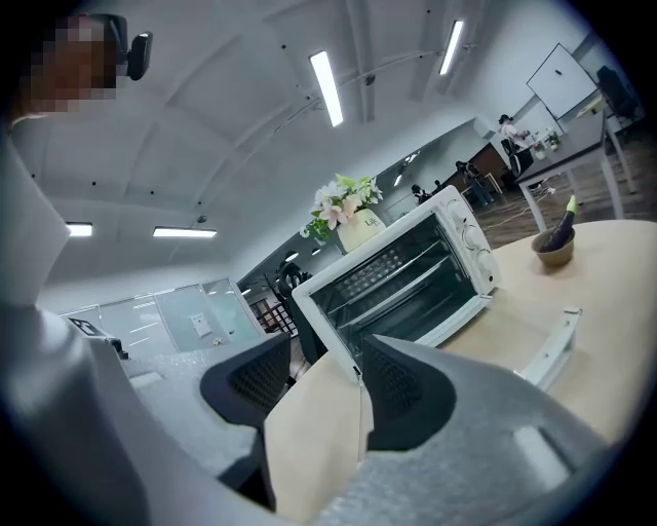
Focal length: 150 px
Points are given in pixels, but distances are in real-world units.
How long would a straight line from pixel (415, 142) to pixel (181, 264) be? Tell me briefly.
approx 5.85 meters
Pixel (262, 171) — depth? Tell me briefly.
The depth is 2.94 meters.
What's the camera depth reading for pixel (181, 264)? Tell me briefly.
Pixel (181, 264) sits about 2.72 meters away.
which of pixel (191, 272) and pixel (201, 159) does the camera see from farther away
Tell me briefly.
Pixel (191, 272), I'd say.
How much larger is the depth of pixel (226, 223) than that of pixel (363, 121)? Tell me briefly.
0.78 meters.
Distance between pixel (191, 272) and pixel (262, 171) please
Tell me briefly.
Roughly 2.78 meters.
i need the depth for pixel (415, 142)
Tell me briefly.
2.66 meters from the camera.
What distance is there between pixel (201, 159) and pixel (226, 223)? Tell me briefly.
Roughly 1.89 meters.
